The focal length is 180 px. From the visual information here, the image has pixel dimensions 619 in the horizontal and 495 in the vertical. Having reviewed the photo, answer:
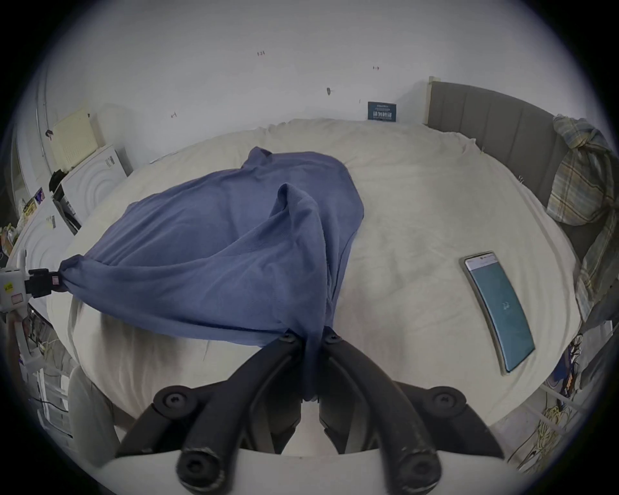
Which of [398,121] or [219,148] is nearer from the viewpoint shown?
[219,148]

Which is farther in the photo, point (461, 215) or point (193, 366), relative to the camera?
point (461, 215)

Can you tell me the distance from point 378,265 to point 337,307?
2.77 inches

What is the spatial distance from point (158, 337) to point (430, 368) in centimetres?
30.4

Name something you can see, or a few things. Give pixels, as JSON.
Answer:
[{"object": "phone", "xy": [499, 311]}, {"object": "grey headboard", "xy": [486, 134]}, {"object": "plaid shirt", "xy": [583, 187]}]

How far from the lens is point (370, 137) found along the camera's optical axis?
0.51 metres

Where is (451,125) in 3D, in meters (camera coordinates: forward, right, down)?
(0.553, 0.658, -0.567)

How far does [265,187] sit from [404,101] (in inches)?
43.06

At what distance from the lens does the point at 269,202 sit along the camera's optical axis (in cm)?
26.0

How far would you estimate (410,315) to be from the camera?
0.16 meters

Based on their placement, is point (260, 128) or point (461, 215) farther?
point (260, 128)

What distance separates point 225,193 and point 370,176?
0.868 feet

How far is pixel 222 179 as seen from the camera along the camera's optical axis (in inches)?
12.37

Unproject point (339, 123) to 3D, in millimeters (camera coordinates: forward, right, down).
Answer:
(716, 141, -576)

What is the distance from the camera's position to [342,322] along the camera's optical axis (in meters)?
0.16

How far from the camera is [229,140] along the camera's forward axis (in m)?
0.69

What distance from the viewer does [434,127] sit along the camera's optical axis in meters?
0.68

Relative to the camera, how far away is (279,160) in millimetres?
334
